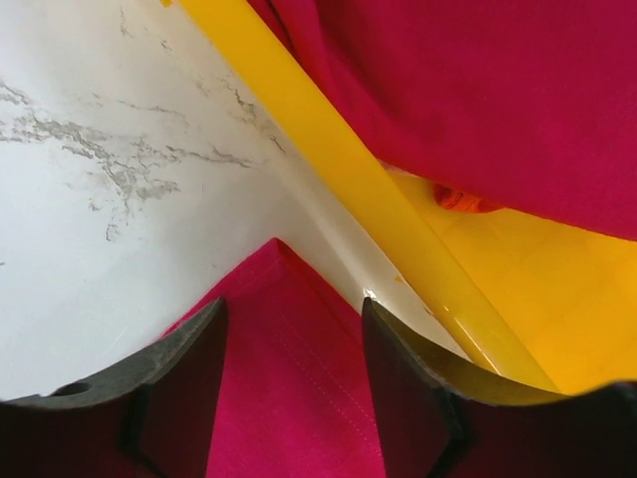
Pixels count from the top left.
**Question:** Should the red cloth at (502, 100) be slid right or left to be centred horizontally, assuming the camera doesn't move?
**Answer:** Left

**Question:** Tell me: which way should the gripper move sideways to line up with the yellow tray at (533, 294), left or right?
**Answer:** Right

**Question:** Does sliding the red cloth at (502, 100) across to the yellow tray at (533, 294) bring it closer to the camera or take it farther from the camera?
**Answer:** Farther

**Question:** Tell me if the yellow tray at (533, 294) is up or down from the red cloth at (502, 100) in this photo.
**Answer:** Down

